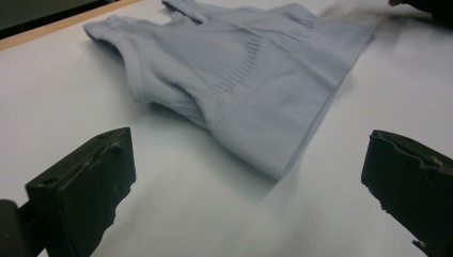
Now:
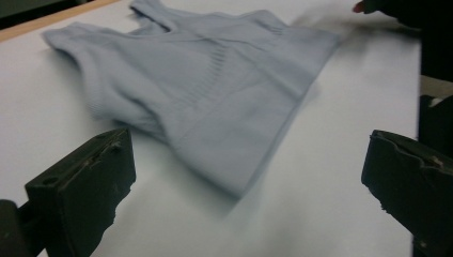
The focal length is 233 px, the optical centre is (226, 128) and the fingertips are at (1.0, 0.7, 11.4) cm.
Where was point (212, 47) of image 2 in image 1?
[246, 37]
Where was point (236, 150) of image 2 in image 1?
[273, 135]
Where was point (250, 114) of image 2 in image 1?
[285, 101]
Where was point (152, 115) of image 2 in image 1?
[191, 98]
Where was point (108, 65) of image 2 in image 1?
[147, 53]
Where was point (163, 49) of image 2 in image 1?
[199, 38]
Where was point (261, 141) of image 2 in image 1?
[296, 129]
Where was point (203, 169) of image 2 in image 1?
[242, 151]
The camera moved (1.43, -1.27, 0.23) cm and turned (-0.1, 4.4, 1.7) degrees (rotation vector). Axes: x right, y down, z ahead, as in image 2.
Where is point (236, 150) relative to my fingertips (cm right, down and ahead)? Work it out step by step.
Same point in image 1: (273, 135)
Lens distortion: small
Without the rotation = (273, 135) rotated by (0.1, -4.4, -1.7) degrees = (255, 133)
Shift in x = 255 - 236 = 19 px
Pixels from centre = 255 - 226 = 29 px
Depth = (focal length * move right - pixels from centre * move ahead) / shift = (233 * 1.43 - 29 * 0.23) / 19 = (333.19 - 6.67) / 19 = 326.52 / 19 = 17.2 cm
Right of the camera = (x - centre x) * depth / focal length = (236 - 226) * 17.2 / 233 = 0.7 cm
Down from the camera = (y - centre y) * depth / focal length = (150 - 128) * 17.2 / 233 = 1.6 cm
Offset = (right, down, depth) - fingertips = (0.7, 1.6, 17.2) - (1.0, 0.7, 11.4) = (-0.3, 0.9, 5.8) cm
Between the fingers? no
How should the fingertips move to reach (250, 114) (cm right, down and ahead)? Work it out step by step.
Same point in image 1: (285, 101)
Lens distortion: small
Without the rotation = (285, 101) rotated by (0.1, -4.4, -1.7) degrees = (265, 100)
Shift in x = 265 - 250 = 15 px
Pixels from centre = 265 - 226 = 39 px
Depth = (focal length * move right - pixels from centre * move ahead) / shift = (233 * 1.43 - 39 * 0.23) / 15 = (333.19 - 8.97) / 15 = 324.22 / 15 = 21.6 cm
Right of the camera = (x - centre x) * depth / focal length = (250 - 226) * 21.6 / 233 = 2.2 cm
Down from the camera = (y - centre y) * depth / focal length = (114 - 128) * 21.6 / 233 = -1.3 cm
Offset = (right, down, depth) - fingertips = (2.2, -1.3, 21.6) - (1.0, 0.7, 11.4) = (1.2, -2.0, 10.2) cm
Between the fingers? no
